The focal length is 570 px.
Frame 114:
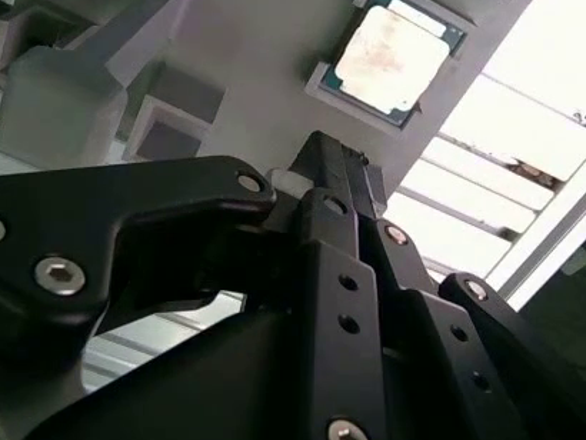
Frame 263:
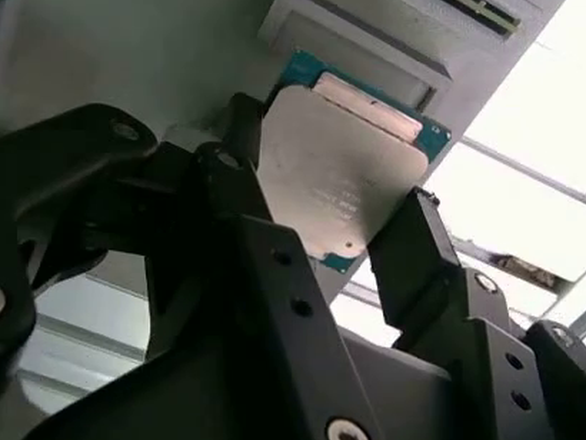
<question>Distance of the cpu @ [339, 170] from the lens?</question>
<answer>That's 0.146 m.</answer>
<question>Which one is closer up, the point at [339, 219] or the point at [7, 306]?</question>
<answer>Looks like the point at [7, 306].</answer>
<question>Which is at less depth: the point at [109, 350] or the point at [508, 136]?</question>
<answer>the point at [508, 136]</answer>
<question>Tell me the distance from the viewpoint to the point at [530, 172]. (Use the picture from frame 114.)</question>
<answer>The depth is 0.319 m.</answer>
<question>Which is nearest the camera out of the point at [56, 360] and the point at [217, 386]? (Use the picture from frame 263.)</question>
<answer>The closer one is the point at [217, 386].</answer>
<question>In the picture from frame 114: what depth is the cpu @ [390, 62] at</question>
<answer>0.261 m, roughly.</answer>
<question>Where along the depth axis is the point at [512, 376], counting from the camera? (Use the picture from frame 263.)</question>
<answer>It's roughly 0.093 m from the lens.</answer>
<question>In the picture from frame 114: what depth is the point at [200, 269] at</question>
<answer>It's 0.116 m away.</answer>
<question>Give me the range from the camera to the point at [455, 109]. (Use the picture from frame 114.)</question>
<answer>The depth is 0.294 m.</answer>
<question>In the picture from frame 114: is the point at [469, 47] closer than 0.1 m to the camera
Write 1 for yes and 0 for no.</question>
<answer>0</answer>
